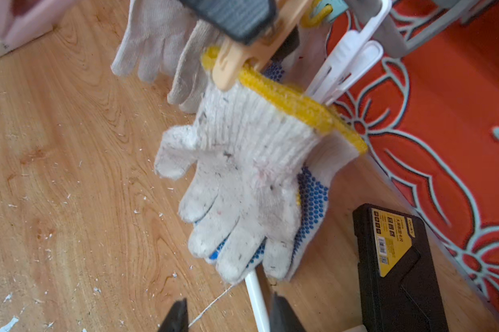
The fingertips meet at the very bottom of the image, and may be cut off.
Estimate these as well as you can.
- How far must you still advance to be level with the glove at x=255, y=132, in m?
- 0.048 m in the pointing direction.
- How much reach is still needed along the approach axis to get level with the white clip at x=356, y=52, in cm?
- I'd say 10.1 cm.
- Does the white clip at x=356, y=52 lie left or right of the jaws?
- Right for the white clip at x=356, y=52.
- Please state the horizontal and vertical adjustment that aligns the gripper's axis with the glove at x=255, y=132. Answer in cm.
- In the gripper frame, pointing the fingers straight at the glove at x=255, y=132 calls for a shift of 1.0 cm to the right and 4.5 cm up.
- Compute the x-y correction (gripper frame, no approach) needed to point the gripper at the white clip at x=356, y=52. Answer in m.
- Go 0.071 m to the right and 0.070 m up.
